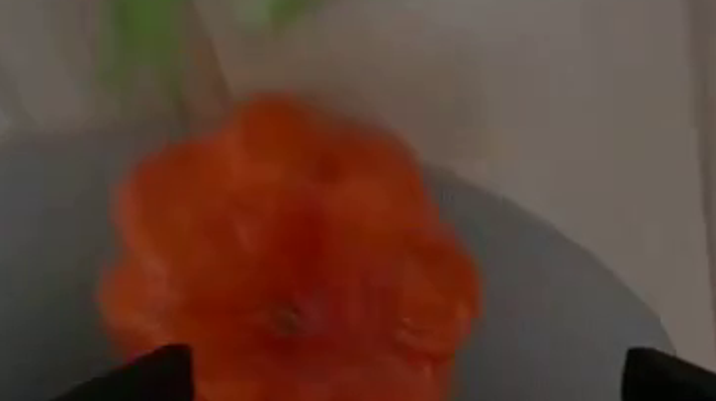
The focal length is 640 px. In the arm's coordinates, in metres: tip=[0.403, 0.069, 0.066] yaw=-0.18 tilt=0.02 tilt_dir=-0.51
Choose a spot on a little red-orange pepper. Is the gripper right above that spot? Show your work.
Little red-orange pepper: pixel (287, 293)
Where the gripper would land: (411, 320)
Error right in the picture ≈ -0.025 m
Error up in the picture ≈ 0.006 m
Picture right, in the arm's axes = (cos(yaw), sin(yaw)) = (cos(-0.18), sin(-0.18)) = (0.984, -0.179)
Picture up, in the arm's axes = (-sin(yaw), cos(yaw)) = (0.179, 0.984)
Move = error right × picture right + error up × picture up = -0.025 × (0.984, -0.179) + 0.006 × (0.179, 0.984) = (-0.024, 0.010) m
Target = tip + move = (0.403, 0.069) + (-0.024, 0.010) = (0.379, 0.079) m
Distance to move = √((-0.024)² + 0.010²) = 0.026 m
Lined up (within 0.02 m)? 0.026 ≥ 0.02, so no
